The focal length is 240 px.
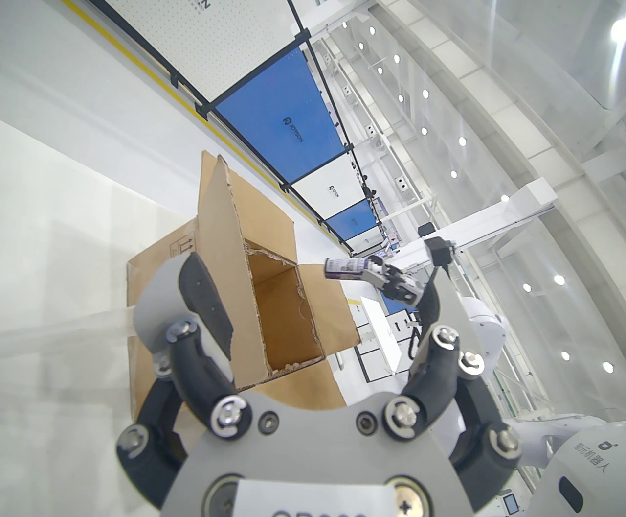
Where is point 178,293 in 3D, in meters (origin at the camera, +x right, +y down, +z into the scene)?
(-0.050, 0.012, 0.083)

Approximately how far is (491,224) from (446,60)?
11.479ft

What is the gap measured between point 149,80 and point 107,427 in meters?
2.101

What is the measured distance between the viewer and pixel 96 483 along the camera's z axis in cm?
22.7

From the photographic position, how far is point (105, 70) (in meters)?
1.216

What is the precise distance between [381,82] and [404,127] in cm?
142.2

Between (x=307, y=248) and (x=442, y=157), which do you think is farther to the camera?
(x=442, y=157)

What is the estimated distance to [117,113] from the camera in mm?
1199

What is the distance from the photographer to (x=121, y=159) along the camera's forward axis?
1.128 metres

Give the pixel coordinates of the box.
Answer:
[215, 235]

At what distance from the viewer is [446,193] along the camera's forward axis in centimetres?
590.3

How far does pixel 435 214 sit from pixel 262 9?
5698mm

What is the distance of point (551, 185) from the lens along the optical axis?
3845mm

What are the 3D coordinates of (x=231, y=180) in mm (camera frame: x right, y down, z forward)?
(-153, -142, 418)

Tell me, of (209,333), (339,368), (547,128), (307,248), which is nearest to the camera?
(209,333)

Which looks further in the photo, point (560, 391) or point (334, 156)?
point (560, 391)

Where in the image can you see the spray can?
[342,268]

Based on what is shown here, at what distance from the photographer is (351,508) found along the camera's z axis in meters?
0.044

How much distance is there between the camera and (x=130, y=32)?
1391 mm
